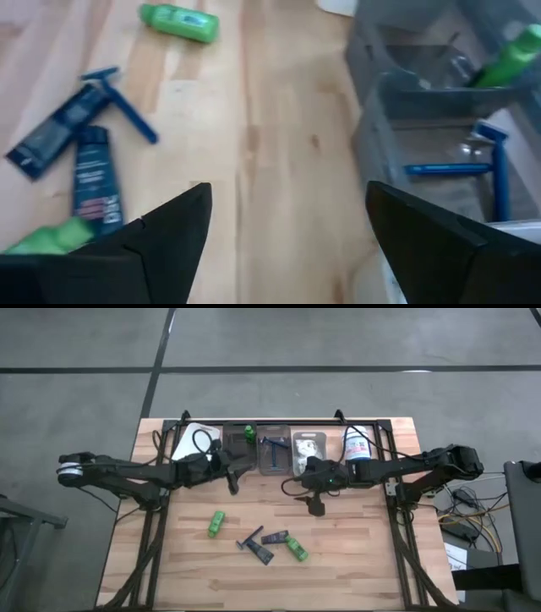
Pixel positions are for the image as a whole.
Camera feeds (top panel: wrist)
the blue razor at pixel (125, 108) left-right relation to gripper:
Left.
